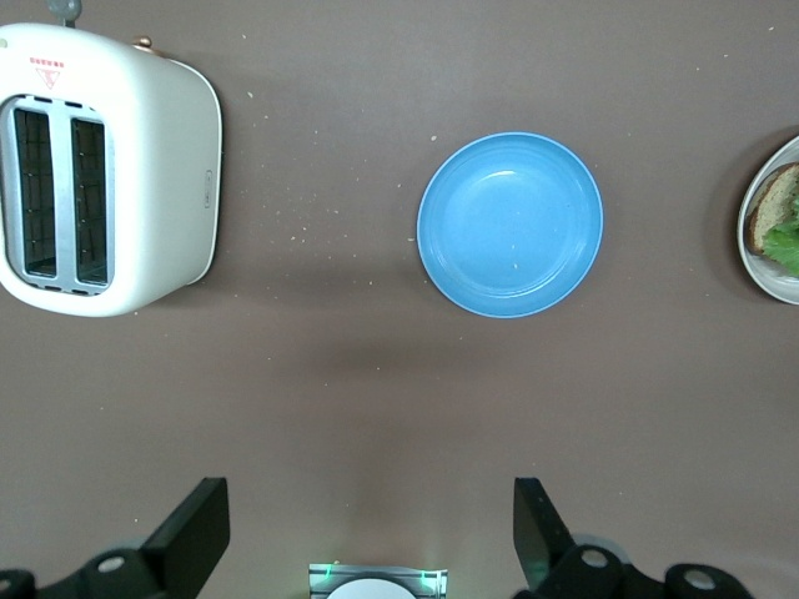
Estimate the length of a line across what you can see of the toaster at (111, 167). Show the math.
Actual size ≈ 21.3 cm
Edges: (111, 39), (111, 315)
Size in the image = 315 − 39 = 276 px
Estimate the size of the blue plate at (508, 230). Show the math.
Actual size ≈ 19.9 cm
Edges: (509, 132), (509, 317)
Size in the image = 317 − 132 = 185 px
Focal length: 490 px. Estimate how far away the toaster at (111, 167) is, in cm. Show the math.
Depth = focal length × actual size / size in the image = 490 × 21.3 / 276 = 37.8 cm
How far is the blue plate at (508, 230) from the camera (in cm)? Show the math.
Depth = focal length × actual size / size in the image = 490 × 19.9 / 185 = 52.7 cm
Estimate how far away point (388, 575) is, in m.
0.69
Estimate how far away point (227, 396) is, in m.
0.60
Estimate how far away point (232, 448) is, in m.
0.63
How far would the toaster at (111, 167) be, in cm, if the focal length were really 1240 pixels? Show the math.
Depth = focal length × actual size / size in the image = 1240 × 21.3 / 276 = 95.7 cm
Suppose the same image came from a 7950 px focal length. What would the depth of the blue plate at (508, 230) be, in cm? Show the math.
Depth = focal length × actual size / size in the image = 7950 × 19.9 / 185 = 855.2 cm
